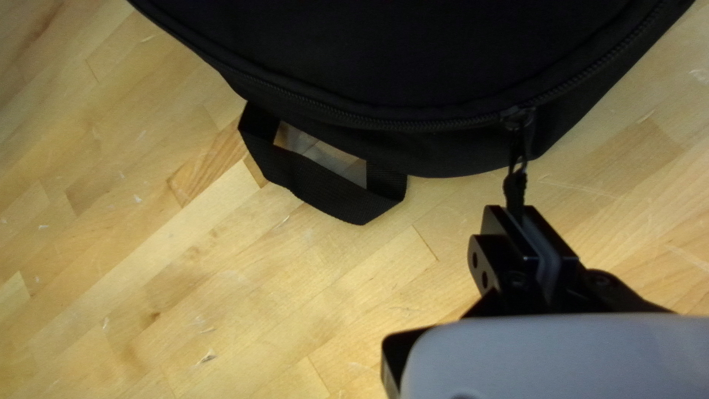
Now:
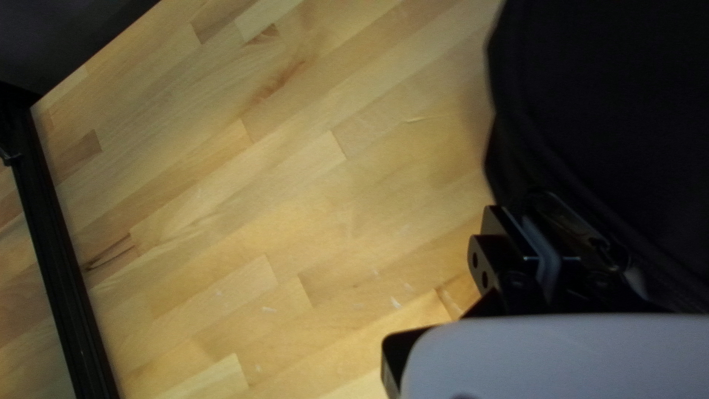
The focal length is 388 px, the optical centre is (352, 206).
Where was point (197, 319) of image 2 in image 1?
out of view
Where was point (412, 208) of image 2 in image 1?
[147, 115]
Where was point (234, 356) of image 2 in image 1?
[18, 274]
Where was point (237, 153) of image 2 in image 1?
[14, 95]
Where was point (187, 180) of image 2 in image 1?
out of view
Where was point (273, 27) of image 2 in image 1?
out of view
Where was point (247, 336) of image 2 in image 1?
[28, 255]
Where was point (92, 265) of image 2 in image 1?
out of view
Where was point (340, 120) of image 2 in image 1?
[91, 50]
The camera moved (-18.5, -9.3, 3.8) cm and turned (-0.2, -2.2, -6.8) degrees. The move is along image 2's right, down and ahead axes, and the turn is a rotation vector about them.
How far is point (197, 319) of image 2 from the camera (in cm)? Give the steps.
Match in image 1: out of view, so can't triangulate
Estimated depth ≈ 31.7 cm
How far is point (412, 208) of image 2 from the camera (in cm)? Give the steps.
Match in image 1: (147, 115)
Lens distortion: small
Corrected for the turn = (147, 115) rotated by (0.2, 2.2, 6.8) degrees = (177, 93)
Disparity in x = 177 - 412 = -235 px
Pixels from centre = 177 - 352 = -175 px
Depth = (focal length · move right - pixels from centre · move ahead) / disparity = (388 · (-18.5) - (-175) · 3.8) / (-235) = (-7178 - (-665)) / (-235) = -6513 / (-235) = 27.7 cm
